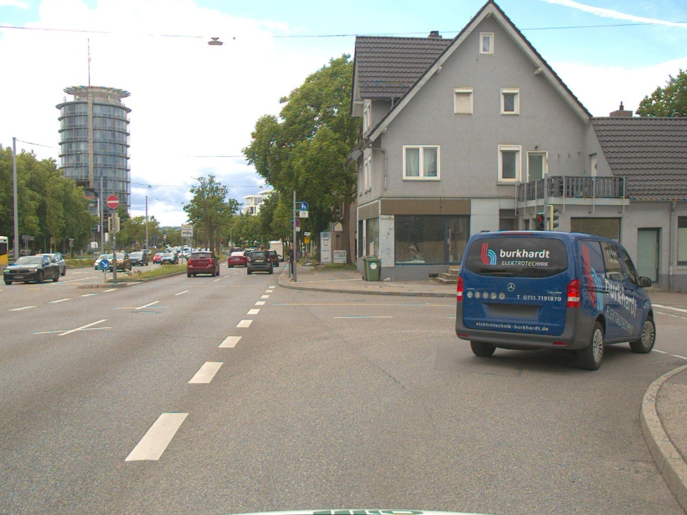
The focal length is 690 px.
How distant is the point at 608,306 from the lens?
10199 mm

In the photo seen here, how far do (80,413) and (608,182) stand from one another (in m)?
25.0

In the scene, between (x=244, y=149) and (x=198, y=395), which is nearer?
(x=198, y=395)

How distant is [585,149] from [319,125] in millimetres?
20936

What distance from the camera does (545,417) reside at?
21.8ft

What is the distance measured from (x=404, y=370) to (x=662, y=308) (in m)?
15.7

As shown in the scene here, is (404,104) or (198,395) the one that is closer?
(198,395)

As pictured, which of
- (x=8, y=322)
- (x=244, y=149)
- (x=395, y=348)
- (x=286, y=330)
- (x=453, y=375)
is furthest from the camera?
(x=244, y=149)

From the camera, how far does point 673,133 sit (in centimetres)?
3064

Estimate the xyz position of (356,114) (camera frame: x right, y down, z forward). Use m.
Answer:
(0.73, -7.67, 38.92)

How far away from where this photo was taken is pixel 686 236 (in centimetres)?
2827

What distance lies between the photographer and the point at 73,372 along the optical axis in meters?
8.36

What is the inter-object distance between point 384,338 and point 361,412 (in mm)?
5976

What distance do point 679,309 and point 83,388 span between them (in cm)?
1946

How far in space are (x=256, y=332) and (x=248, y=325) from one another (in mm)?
1247

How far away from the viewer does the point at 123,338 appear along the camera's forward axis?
472 inches

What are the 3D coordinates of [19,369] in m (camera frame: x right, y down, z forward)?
(-4.13, 1.35, 8.76)

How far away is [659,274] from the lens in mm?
28247

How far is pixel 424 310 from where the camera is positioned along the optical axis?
19.0m

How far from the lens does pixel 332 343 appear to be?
11852 mm

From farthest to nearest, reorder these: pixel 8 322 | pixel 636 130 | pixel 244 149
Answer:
pixel 244 149
pixel 636 130
pixel 8 322

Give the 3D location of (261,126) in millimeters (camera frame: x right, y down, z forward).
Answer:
(-5773, -8815, 48698)

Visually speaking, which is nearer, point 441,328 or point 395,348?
point 395,348
